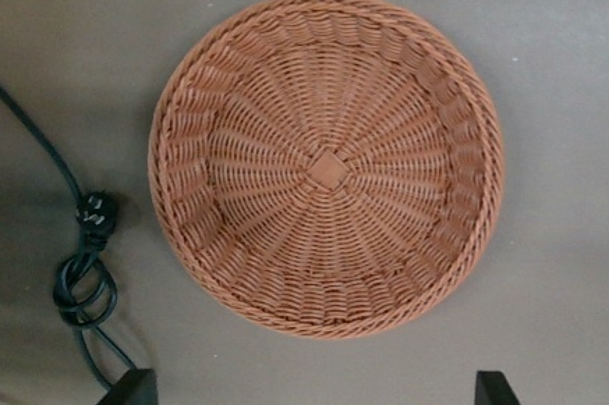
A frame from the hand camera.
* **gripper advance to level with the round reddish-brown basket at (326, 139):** 0.33 m
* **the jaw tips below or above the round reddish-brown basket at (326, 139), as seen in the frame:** below
